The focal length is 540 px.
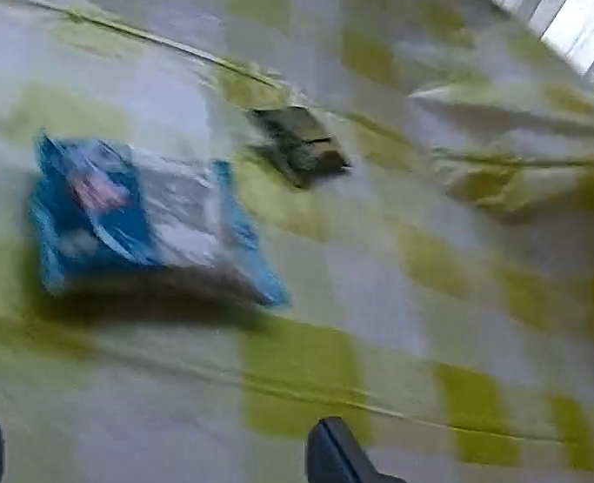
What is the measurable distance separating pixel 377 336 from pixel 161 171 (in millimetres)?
125

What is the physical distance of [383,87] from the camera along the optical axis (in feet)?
1.517

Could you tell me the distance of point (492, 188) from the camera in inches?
17.30

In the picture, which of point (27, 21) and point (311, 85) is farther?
point (311, 85)

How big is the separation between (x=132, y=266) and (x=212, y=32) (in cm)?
26.1

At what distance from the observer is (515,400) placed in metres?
0.291

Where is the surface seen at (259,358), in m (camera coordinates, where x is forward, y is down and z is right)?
(0.202, 0.044, -0.014)

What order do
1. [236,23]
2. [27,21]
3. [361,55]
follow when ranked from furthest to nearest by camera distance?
[361,55] → [236,23] → [27,21]

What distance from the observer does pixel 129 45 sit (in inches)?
12.64

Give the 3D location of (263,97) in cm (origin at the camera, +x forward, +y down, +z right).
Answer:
(36.1, -9.8, -2.0)

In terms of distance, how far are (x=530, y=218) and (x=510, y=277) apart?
0.217 feet

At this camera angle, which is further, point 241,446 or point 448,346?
point 448,346

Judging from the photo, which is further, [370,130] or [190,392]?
[370,130]

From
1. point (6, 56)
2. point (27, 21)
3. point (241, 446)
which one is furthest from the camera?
point (27, 21)

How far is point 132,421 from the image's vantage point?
15.5cm

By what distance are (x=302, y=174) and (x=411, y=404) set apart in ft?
0.464

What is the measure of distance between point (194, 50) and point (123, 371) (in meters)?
0.258

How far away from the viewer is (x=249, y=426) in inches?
7.03

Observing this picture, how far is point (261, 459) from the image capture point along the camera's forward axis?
0.172 metres

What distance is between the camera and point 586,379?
0.371 meters

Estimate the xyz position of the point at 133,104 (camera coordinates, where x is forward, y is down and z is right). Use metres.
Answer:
(0.278, -0.076, -0.086)

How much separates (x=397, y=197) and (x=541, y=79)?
29.0cm

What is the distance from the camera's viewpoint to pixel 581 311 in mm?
408
